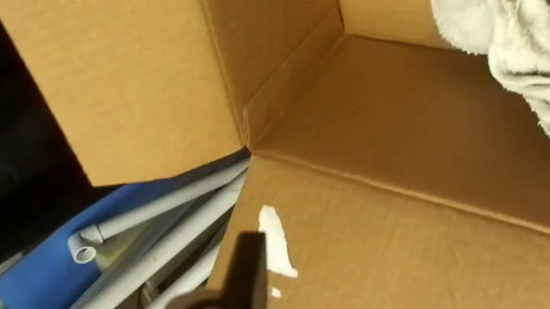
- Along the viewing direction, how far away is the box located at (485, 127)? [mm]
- around 424 millimetres
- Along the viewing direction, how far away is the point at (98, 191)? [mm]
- around 779 millimetres
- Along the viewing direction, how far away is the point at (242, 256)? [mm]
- around 141 millimetres
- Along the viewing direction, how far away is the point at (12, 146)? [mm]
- around 666 millimetres
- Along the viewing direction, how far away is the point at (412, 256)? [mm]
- around 381 millimetres
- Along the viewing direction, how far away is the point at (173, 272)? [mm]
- around 1076 millimetres
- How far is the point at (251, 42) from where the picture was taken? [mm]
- around 417 millimetres
